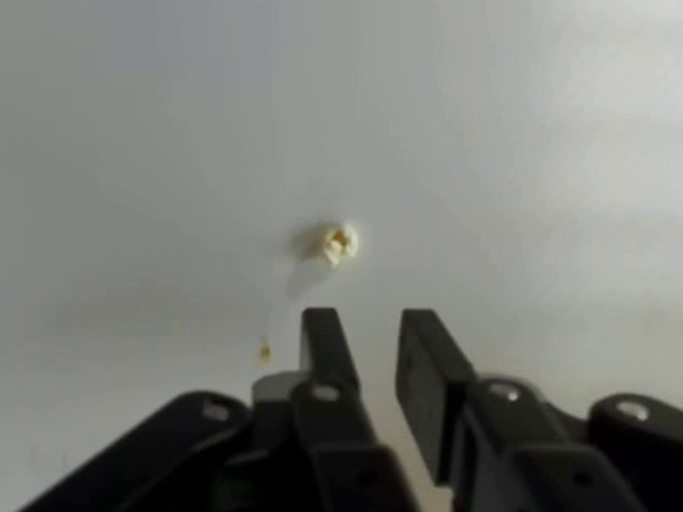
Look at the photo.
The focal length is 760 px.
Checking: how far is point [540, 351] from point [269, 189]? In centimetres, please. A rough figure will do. approx. 8 cm
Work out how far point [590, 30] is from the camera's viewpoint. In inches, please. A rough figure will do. approx. 8 in
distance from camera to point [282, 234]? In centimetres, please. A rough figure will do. approx. 19 cm
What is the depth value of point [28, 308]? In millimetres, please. approx. 182 mm
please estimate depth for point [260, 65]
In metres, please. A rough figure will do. approx. 0.19 m
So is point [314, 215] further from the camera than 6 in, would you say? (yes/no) yes
